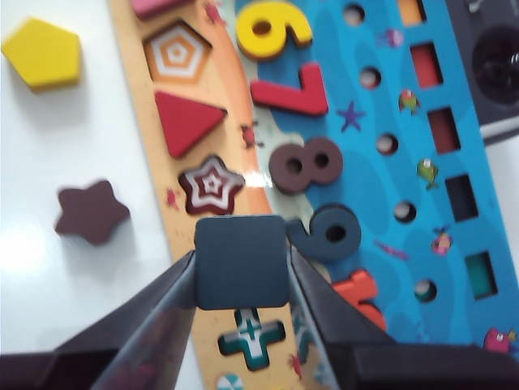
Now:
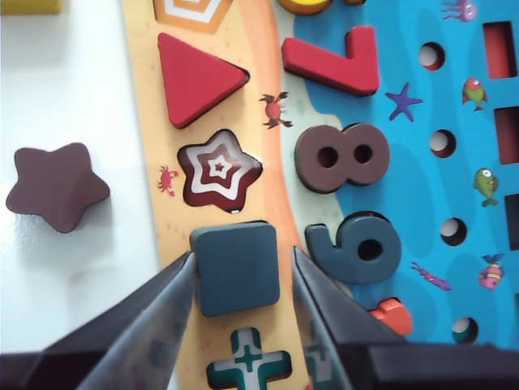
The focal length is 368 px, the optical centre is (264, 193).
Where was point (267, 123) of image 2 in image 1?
[244, 146]
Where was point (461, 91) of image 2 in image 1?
[398, 101]
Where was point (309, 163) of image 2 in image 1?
[280, 173]
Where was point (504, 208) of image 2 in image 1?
[446, 189]
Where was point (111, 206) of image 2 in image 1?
[132, 223]
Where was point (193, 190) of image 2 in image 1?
[193, 204]
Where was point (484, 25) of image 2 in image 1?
[411, 47]
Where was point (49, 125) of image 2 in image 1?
[81, 168]
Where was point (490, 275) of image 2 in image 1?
[441, 244]
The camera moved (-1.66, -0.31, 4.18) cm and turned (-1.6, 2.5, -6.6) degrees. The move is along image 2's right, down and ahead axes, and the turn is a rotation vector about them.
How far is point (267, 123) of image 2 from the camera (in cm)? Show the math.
In image 1: (244, 146)
Lens distortion: small
Without the rotation = (244, 146) rotated by (1.6, -2.5, 6.6) degrees = (234, 132)
Shift in x = 234 - 267 = -33 px
Pixels from centre = 234 - 264 = -30 px
Depth = (focal length * move right - pixels from centre * move ahead) / shift = (368 * (-1.66) - (-30) * 4.18) / (-33) = (-610.88 - (-125.4)) / (-33) = -485.48 / (-33) = 14.7 cm
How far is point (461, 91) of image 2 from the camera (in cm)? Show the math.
In image 1: (398, 101)
Lens distortion: small
Without the rotation = (398, 101) rotated by (1.6, -2.5, 6.6) degrees = (391, 107)
Shift in x = 391 - 461 = -70 px
Pixels from centre = 391 - 264 = 127 px
Depth = (focal length * move right - pixels from centre * move ahead) / shift = (368 * (-1.66) - 127 * 4.18) / (-70) = (-610.88 - 530.86) / (-70) = -1141.74 / (-70) = 16.3 cm
